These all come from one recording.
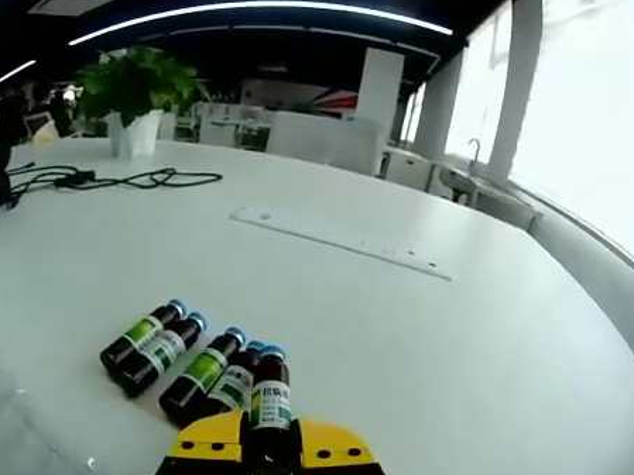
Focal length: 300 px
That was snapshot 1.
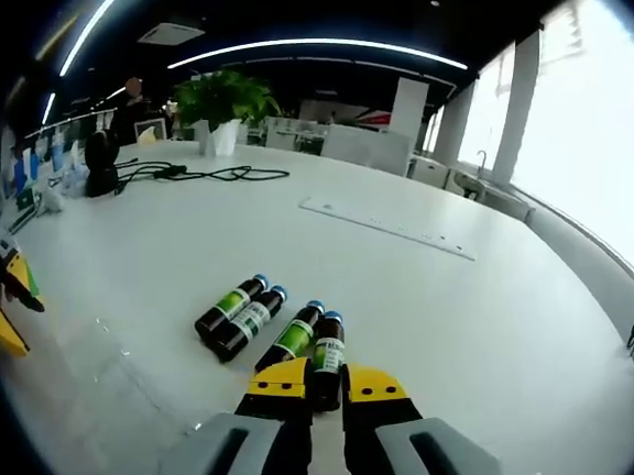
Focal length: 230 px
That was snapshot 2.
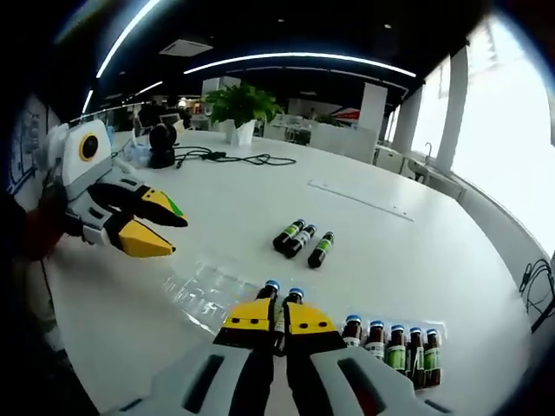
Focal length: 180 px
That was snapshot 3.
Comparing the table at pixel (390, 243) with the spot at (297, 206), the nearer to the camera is the table at pixel (390, 243).
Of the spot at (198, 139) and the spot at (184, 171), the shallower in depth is the spot at (184, 171).
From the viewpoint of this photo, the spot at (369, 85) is 391cm away.
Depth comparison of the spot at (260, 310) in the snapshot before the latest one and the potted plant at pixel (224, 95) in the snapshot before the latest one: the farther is the potted plant at pixel (224, 95) in the snapshot before the latest one.
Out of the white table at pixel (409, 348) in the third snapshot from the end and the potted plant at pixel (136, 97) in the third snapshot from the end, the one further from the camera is the potted plant.
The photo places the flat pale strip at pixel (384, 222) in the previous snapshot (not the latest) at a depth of 36cm.
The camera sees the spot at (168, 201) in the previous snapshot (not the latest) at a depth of 34cm.
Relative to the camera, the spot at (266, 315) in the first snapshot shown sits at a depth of 22cm.
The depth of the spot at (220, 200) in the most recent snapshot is 34cm.
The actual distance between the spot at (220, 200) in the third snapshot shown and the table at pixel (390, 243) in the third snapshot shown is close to 33cm.
